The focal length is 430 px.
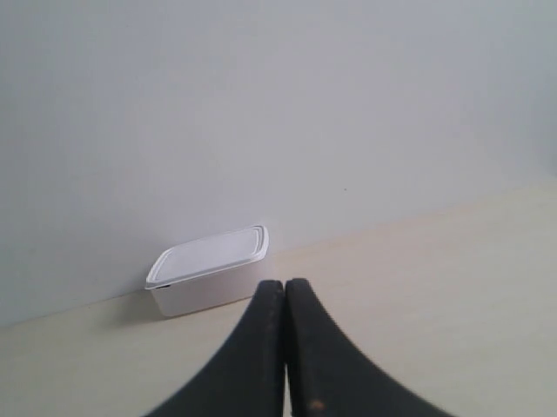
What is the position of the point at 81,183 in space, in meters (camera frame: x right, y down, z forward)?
(-0.314, -0.014, 0.692)

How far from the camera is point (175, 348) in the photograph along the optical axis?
56.1cm

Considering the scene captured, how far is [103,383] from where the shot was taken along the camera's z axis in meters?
0.533

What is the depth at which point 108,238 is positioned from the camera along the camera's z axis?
727 mm

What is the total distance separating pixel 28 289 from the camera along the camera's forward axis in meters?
0.758

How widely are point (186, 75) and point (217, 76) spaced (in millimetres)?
45

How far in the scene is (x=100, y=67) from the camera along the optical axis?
2.061 feet

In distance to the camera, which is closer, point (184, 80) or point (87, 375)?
point (87, 375)

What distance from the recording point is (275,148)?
0.676 meters

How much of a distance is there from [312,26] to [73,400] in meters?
0.575

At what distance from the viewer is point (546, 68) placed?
640 millimetres

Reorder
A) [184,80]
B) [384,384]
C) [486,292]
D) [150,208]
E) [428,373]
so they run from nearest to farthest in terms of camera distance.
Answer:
[384,384], [428,373], [486,292], [184,80], [150,208]

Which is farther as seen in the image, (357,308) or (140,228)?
(140,228)

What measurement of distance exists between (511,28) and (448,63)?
0.315 ft

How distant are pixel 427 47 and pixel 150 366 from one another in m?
0.575

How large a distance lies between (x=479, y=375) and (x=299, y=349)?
371 millimetres

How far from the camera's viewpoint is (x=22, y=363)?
638 millimetres

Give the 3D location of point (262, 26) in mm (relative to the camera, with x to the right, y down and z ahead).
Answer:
(-21, -235, 611)

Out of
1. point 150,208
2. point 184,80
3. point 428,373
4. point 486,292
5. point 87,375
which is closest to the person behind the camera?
point 428,373

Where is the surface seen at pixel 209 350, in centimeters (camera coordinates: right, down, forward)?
(-8.4, 19.7, 53.5)

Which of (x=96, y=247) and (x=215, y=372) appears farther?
(x=96, y=247)

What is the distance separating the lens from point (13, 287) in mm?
756

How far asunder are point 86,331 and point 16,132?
32.6 centimetres
